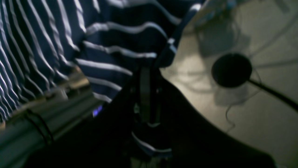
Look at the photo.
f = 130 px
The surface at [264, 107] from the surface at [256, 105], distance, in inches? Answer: Around 0.4 inches, point to point.
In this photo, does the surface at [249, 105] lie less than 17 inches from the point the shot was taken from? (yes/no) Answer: Yes.
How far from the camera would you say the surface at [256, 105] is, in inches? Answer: About 6.9 inches from the camera.
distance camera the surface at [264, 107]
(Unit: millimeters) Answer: I'd say 174 millimeters.
